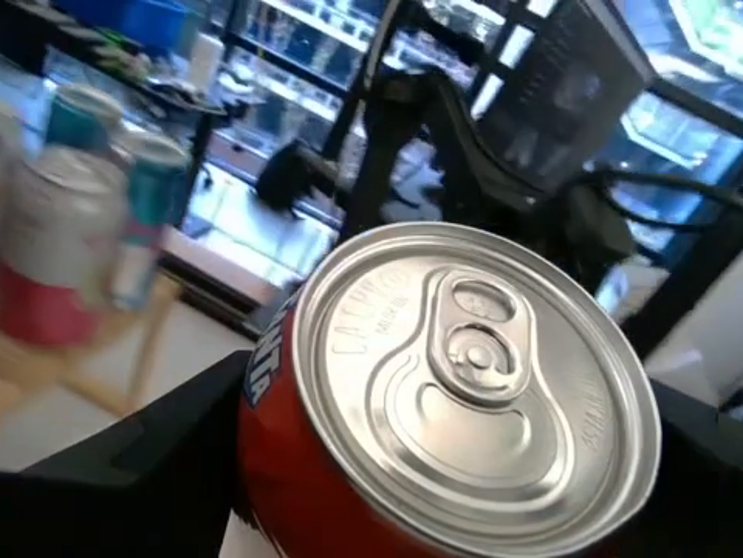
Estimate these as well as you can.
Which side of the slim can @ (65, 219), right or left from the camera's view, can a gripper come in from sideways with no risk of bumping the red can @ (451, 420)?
Left.
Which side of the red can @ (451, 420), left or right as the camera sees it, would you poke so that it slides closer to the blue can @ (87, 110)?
Right.
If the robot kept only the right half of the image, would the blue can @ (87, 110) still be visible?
No.
